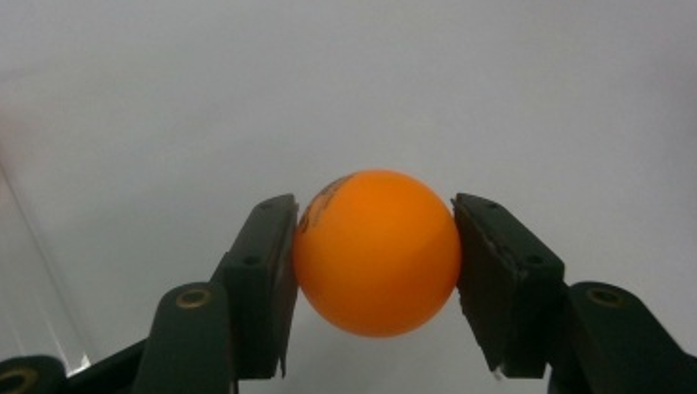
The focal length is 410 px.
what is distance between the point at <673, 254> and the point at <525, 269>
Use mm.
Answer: 237 mm or so.
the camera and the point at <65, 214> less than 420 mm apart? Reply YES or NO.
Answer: YES.
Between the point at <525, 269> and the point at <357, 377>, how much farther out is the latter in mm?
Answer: About 106 mm.
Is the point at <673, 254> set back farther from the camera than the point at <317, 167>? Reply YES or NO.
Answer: YES.
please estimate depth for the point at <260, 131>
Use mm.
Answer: The camera is 209 mm from the point at <260, 131>.
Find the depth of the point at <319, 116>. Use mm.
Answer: 221 mm from the camera.
